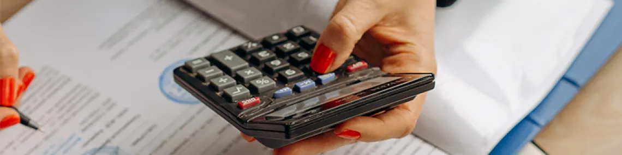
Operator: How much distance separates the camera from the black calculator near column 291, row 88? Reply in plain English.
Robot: Looks like 0.593 metres.
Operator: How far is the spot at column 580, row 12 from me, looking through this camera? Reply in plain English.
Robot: Roughly 0.863 metres.
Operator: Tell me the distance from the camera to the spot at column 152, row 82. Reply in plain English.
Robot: 0.770 metres, roughly.
